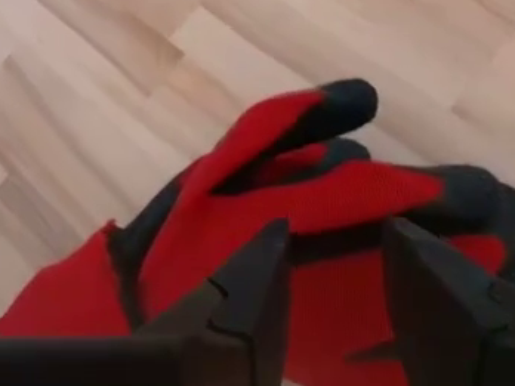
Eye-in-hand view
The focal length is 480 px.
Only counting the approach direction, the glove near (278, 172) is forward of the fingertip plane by 0.037 meters.
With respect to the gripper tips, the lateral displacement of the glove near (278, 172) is 0.015 meters to the left.
